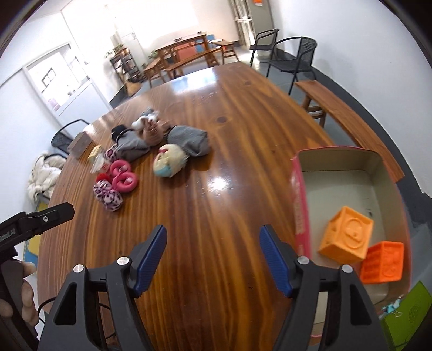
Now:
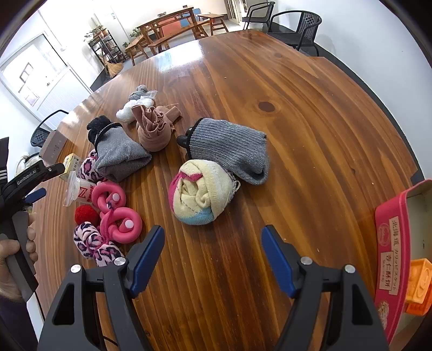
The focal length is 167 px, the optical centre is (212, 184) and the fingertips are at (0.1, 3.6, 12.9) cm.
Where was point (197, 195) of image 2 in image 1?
[163, 158]
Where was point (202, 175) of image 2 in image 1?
[167, 149]
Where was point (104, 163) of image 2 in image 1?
[122, 148]
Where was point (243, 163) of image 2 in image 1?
[188, 144]
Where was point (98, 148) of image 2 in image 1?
[119, 141]
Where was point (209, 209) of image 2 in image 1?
[168, 165]
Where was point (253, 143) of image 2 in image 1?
[195, 135]
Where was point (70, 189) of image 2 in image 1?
[96, 164]
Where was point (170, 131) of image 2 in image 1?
[162, 135]
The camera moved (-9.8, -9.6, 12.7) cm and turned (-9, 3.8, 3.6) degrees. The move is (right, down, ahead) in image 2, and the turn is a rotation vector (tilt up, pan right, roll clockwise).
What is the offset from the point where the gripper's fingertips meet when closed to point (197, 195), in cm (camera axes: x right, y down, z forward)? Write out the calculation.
Match in image 1: (163, 158)
Lens distortion: small
With the camera's turn undone = (163, 158) rotated by (9, -3.8, -3.6) degrees = (146, 133)
Disparity in y = 133 - 195 = -62 px
Pixels from centre = 133 - 184 = -51 px
Depth = (focal length × move down - pixels from centre × move ahead) / disparity = (167 × (-9.6) - (-51) × 12.7) / (-62) = (-1603.2 - (-647.7)) / (-62) = -955.5 / (-62) = 15.4 cm
Right of the camera = (x - centre x) × depth / focal length = (197 - 212) × 15.4 / 167 = -1.4 cm
Down from the camera = (y - centre y) × depth / focal length = (195 - 184) × 15.4 / 167 = 1.0 cm
From the fingertips = (right, down, depth) - fingertips = (-1.4, 1.0, 15.4) - (0.1, 3.6, 12.9) = (-1.5, -2.6, 2.5) cm
Between the fingers? no
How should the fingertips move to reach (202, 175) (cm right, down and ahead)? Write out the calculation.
Match in image 1: (167, 149)
Lens distortion: small
With the camera's turn undone = (167, 149) rotated by (9, -3.8, -3.6) degrees = (149, 123)
Disparity in x = 149 - 202 = -53 px
Pixels from centre = 149 - 212 = -63 px
Depth = (focal length × move right - pixels from centre × move ahead) / disparity = (167 × (-9.8) - (-63) × 12.7) / (-53) = (-1636.6 - (-800.1)) / (-53) = -836.5 / (-53) = 15.8 cm
Right of the camera = (x - centre x) × depth / focal length = (202 - 212) × 15.8 / 167 = -0.9 cm
Down from the camera = (y - centre y) × depth / focal length = (175 - 184) × 15.8 / 167 = -0.9 cm
From the fingertips = (right, down, depth) - fingertips = (-0.9, -0.9, 15.8) - (0.1, 3.6, 12.9) = (-1.0, -4.5, 2.9) cm
Between the fingers? no
